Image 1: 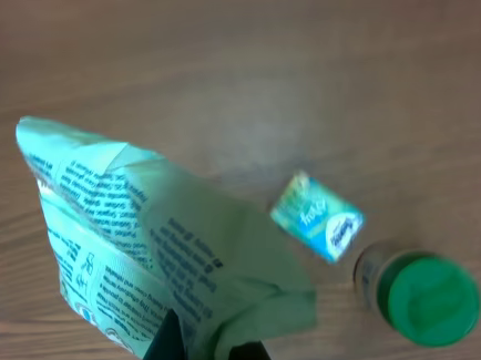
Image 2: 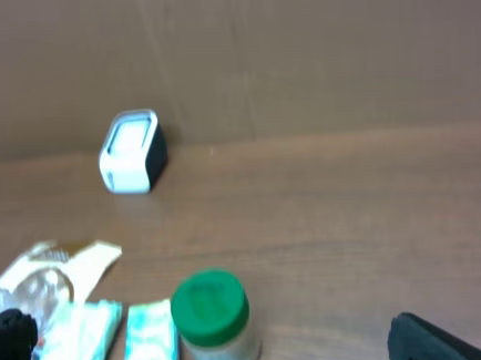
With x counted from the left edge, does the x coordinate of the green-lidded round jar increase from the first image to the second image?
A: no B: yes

A

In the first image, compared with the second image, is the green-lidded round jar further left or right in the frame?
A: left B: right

B

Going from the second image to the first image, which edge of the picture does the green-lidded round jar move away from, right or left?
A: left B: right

A

